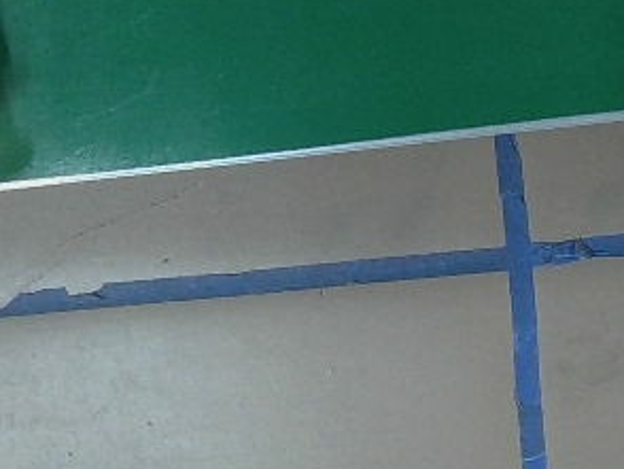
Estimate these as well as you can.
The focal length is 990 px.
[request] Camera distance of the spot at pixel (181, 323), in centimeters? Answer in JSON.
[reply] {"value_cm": 41.4}
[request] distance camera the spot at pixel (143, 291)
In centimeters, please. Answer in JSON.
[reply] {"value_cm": 41.5}
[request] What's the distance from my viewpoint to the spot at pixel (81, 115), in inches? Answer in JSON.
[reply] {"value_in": 13.6}
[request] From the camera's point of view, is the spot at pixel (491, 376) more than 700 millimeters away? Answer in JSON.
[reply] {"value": false}
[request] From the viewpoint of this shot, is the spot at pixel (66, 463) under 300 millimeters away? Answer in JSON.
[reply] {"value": false}
